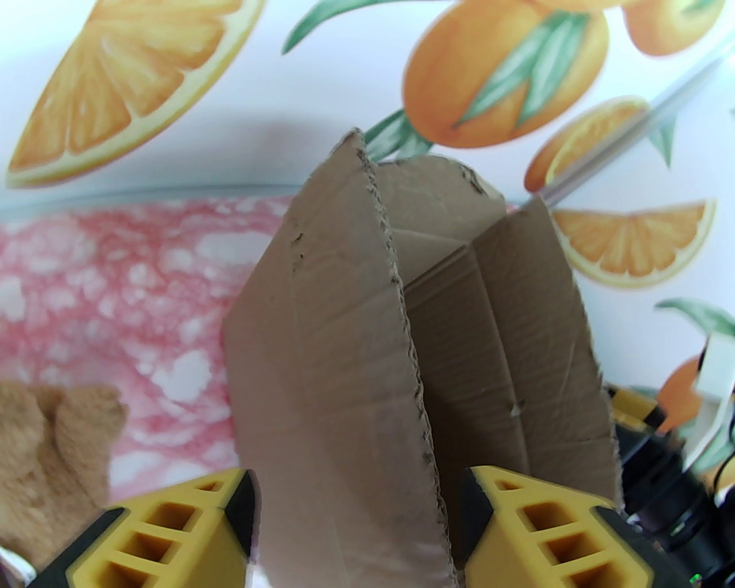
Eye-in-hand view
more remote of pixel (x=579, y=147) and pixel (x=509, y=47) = pixel (x=579, y=147)
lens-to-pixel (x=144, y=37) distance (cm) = 19.3
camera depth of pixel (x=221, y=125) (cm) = 31.2
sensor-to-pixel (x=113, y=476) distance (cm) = 22.6
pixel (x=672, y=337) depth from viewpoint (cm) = 46.9
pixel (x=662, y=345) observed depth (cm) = 48.7
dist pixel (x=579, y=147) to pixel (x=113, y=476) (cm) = 73.5
